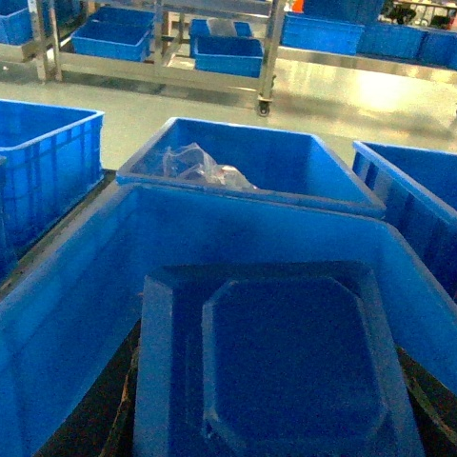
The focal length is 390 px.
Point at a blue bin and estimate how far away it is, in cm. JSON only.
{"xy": [308, 173], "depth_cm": 85.3}
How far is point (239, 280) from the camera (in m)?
0.068
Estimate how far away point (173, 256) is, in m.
0.503
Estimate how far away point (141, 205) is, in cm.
47.4
